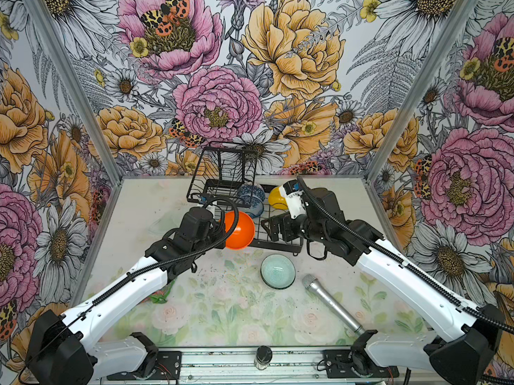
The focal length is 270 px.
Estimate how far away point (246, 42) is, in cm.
84.9
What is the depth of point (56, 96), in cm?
85.5
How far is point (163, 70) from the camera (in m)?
0.91
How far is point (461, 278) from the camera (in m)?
0.79
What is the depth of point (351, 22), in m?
0.81
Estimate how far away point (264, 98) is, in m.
0.99
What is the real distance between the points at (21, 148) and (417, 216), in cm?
127.9
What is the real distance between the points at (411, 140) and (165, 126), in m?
0.95
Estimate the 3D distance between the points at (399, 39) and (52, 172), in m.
1.17
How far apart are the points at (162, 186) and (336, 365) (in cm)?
93.6
